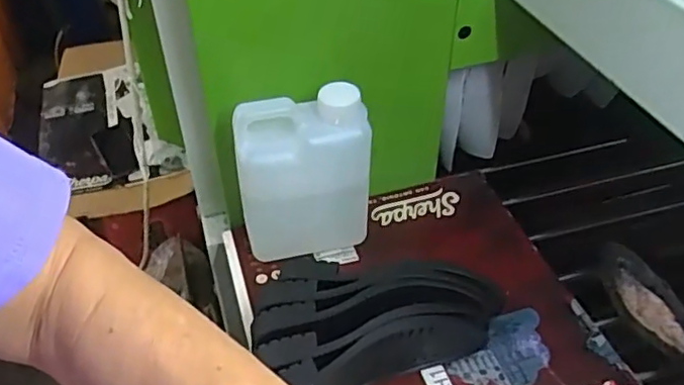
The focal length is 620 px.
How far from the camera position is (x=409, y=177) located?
2.730ft

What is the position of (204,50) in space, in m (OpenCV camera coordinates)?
(-0.180, -0.186, 0.790)

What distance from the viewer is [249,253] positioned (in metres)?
0.69

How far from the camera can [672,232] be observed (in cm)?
78.9

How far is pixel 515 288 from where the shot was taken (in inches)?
26.32

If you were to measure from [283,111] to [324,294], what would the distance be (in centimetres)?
17.3

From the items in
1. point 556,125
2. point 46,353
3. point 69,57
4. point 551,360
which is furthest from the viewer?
point 69,57

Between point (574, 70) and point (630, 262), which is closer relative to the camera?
point (630, 262)

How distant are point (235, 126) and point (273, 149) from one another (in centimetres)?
4.1

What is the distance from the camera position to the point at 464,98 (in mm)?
756

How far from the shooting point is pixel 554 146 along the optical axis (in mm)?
899

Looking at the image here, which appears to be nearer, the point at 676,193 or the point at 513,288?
the point at 513,288

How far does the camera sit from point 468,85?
741 mm

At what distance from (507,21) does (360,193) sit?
0.748 ft

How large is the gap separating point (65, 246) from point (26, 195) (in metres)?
0.06

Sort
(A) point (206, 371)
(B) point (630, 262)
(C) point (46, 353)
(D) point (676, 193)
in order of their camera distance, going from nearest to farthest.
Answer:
(A) point (206, 371) → (C) point (46, 353) → (B) point (630, 262) → (D) point (676, 193)

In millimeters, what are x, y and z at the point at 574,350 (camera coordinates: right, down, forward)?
(220, 149, 611)

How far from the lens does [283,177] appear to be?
59.7 centimetres

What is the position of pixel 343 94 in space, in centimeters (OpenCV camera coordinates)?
(0.0, -9.4, 58.7)

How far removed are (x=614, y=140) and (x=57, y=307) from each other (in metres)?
0.80

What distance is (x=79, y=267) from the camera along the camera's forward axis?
1.026 ft

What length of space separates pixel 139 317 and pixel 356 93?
0.34m

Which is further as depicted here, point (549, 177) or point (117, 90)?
point (117, 90)
